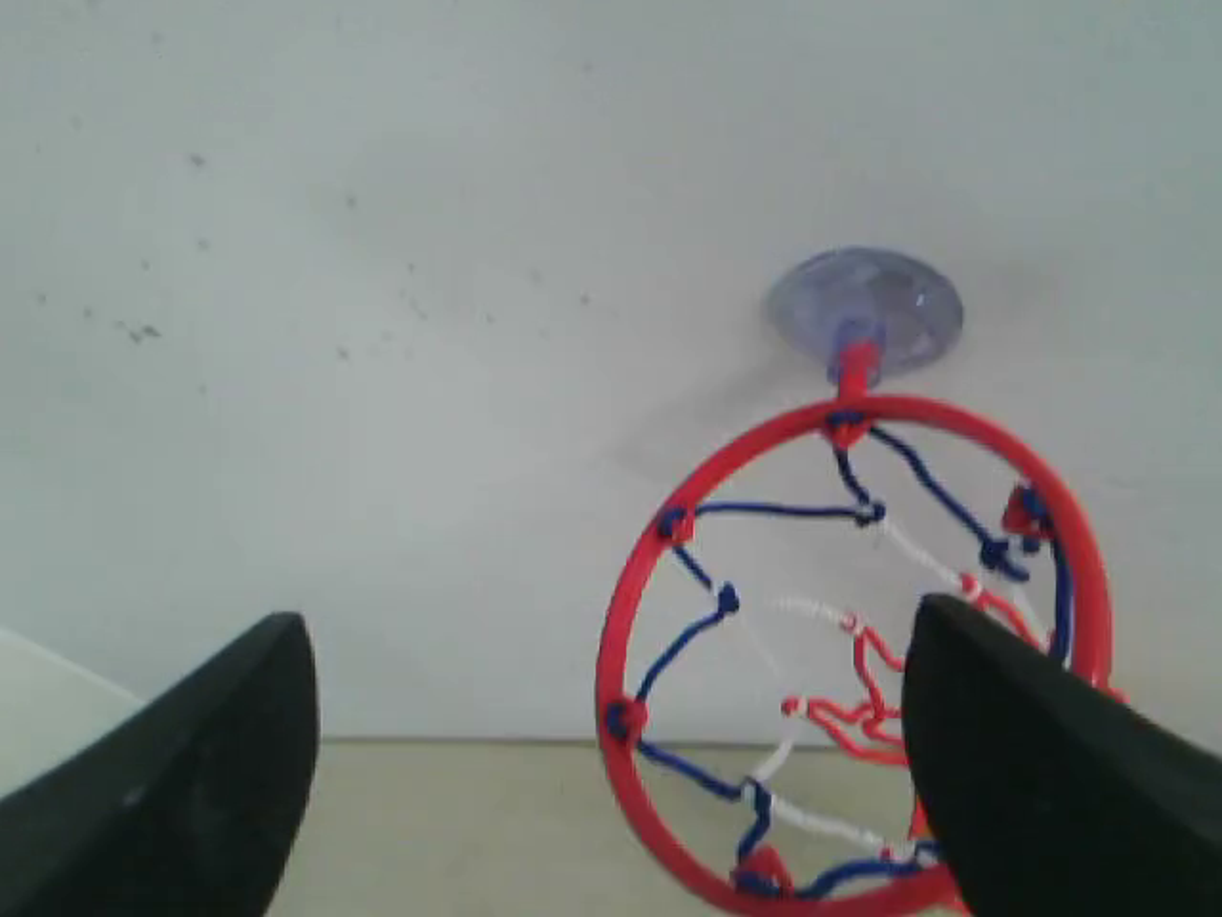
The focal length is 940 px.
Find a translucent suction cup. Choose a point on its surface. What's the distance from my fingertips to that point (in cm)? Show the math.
Where the fingertips would meet: pixel (604, 669), depth ~ 12.0 cm
Translucent suction cup: pixel (863, 304), depth ~ 20.7 cm
Ahead = object depth - fingertip depth = 20.7 - 12.0 = 8.7 cm
Right of the fingertips ~ 5.7 cm
Down from the fingertips ~ -5.7 cm
Straight-line distance = sqrt(ahead**2 + right**2 + down**2) = sqrt(8.7**2 + 5.7**2 + (-5.7)**2) = 11.9 cm
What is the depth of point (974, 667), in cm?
10.1
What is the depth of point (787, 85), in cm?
17.6
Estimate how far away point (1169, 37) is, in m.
0.153
